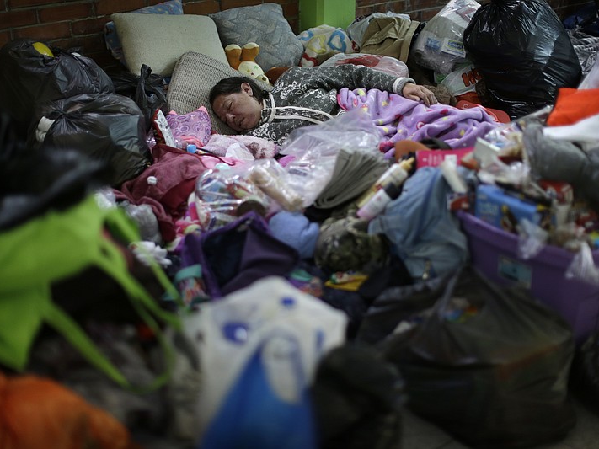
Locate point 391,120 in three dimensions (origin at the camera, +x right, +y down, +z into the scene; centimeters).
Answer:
(43, -48, 303)

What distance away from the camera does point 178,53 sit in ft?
11.7

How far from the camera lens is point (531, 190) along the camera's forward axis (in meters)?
1.86

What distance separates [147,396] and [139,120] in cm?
162

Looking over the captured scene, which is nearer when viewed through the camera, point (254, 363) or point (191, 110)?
point (254, 363)

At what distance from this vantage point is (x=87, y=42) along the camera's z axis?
3.62 m

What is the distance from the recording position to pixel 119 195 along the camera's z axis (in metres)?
2.53

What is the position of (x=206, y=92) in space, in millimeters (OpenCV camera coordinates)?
(-478, -682, 3373)

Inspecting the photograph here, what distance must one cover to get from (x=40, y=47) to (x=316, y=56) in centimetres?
169

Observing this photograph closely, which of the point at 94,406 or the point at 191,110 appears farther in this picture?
the point at 191,110

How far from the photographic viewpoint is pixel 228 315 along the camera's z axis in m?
1.42

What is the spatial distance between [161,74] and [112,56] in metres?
0.41

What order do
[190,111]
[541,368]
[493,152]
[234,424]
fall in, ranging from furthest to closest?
[190,111], [493,152], [541,368], [234,424]

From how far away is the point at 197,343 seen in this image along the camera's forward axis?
1.41m

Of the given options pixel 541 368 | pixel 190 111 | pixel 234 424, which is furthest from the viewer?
pixel 190 111

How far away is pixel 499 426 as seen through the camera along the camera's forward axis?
171cm

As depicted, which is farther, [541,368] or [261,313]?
[541,368]

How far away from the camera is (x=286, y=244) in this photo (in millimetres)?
2137

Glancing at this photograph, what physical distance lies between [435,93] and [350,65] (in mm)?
465

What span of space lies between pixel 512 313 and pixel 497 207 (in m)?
0.33

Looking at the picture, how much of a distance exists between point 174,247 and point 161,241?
64 mm

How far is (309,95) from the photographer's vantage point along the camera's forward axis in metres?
3.25

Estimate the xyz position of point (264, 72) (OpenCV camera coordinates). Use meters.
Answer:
(-0.21, -0.92, 3.92)
